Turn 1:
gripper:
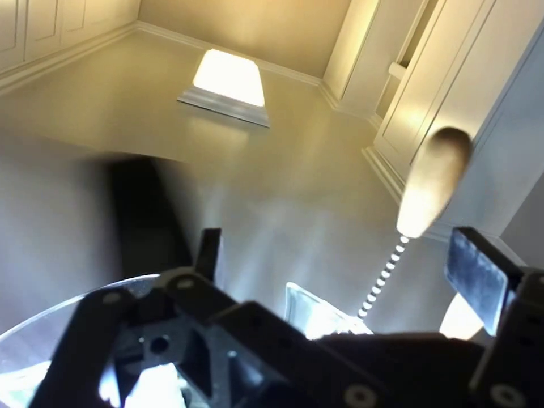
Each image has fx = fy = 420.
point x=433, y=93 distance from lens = 2.10 m
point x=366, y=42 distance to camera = 3.37 m
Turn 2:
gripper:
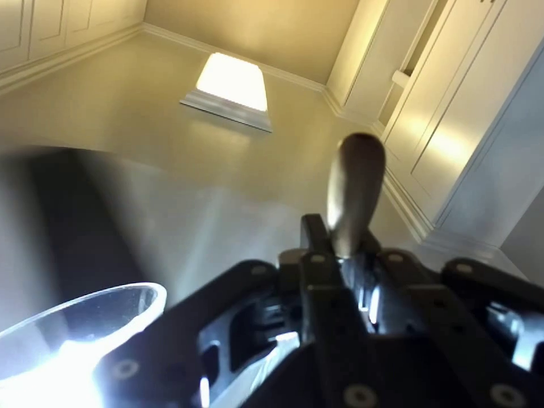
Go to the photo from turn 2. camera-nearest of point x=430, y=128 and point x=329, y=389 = point x=329, y=389
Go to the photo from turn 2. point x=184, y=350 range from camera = 0.09 m
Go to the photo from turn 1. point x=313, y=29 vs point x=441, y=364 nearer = point x=441, y=364
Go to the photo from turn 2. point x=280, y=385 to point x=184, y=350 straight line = 0.02 m
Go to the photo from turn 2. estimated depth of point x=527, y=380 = 0.07 m
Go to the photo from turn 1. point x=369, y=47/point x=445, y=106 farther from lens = point x=369, y=47
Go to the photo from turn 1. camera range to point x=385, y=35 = 3.35 m
